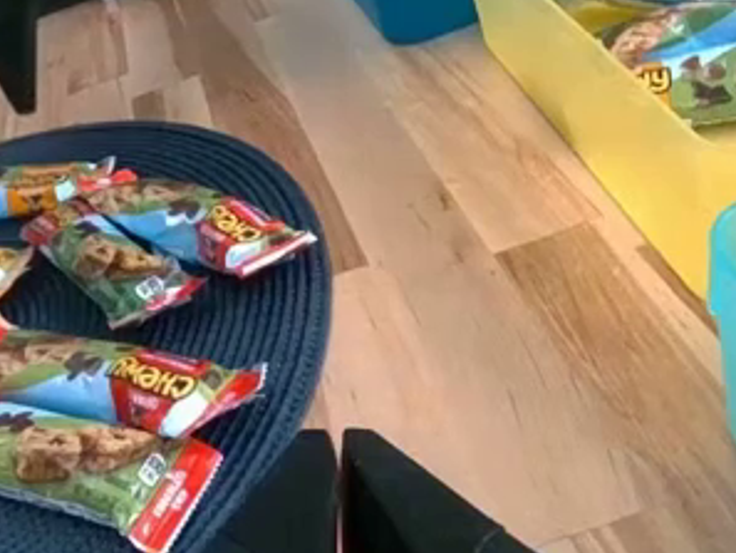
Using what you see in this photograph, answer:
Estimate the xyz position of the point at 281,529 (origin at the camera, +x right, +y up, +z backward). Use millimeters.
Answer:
(-8, -23, -76)

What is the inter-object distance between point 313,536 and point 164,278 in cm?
25.8

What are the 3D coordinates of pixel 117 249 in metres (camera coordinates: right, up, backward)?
(-0.104, 0.011, -0.337)

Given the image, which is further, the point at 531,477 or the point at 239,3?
the point at 239,3

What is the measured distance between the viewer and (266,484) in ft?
0.290

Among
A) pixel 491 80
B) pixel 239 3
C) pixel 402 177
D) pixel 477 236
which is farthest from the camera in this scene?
pixel 239 3

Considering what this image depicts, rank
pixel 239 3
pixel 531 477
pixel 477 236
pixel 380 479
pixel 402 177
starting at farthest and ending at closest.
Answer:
pixel 239 3
pixel 402 177
pixel 477 236
pixel 531 477
pixel 380 479

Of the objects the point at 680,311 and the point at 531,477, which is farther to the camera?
the point at 680,311

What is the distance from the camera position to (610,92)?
11.57 inches

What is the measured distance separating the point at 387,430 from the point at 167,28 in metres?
0.391

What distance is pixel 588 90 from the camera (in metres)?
0.317

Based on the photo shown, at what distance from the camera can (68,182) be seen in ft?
1.285

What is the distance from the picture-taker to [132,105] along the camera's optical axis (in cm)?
48.1

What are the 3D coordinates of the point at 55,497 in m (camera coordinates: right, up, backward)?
(-0.098, -0.069, -0.250)

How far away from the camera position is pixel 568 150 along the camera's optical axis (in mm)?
362

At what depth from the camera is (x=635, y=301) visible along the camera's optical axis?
28.9 centimetres

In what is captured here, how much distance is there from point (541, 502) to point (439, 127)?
0.673ft

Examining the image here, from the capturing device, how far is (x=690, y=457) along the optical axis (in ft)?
0.788

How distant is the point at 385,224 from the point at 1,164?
0.810 ft

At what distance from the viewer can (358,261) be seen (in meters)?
0.332

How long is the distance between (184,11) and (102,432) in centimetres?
39.6

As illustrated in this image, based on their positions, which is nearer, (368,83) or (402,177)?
(402,177)

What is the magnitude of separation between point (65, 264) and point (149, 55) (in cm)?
23.5
